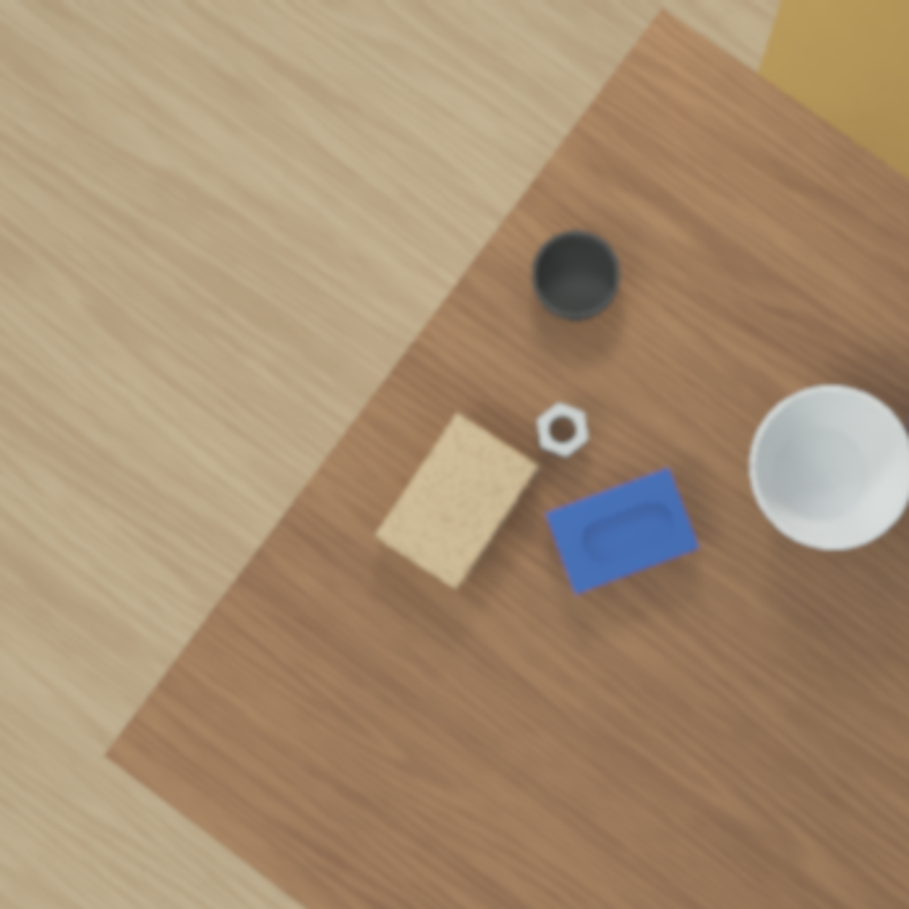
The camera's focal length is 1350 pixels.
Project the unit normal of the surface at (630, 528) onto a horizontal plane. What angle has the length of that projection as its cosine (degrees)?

89°

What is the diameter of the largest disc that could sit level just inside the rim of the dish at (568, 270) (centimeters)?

4.5 centimeters

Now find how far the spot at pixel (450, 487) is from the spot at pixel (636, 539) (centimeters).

10.6 centimeters

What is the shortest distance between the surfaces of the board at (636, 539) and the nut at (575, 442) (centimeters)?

2.6 centimeters

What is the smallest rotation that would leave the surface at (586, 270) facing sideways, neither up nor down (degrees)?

90°

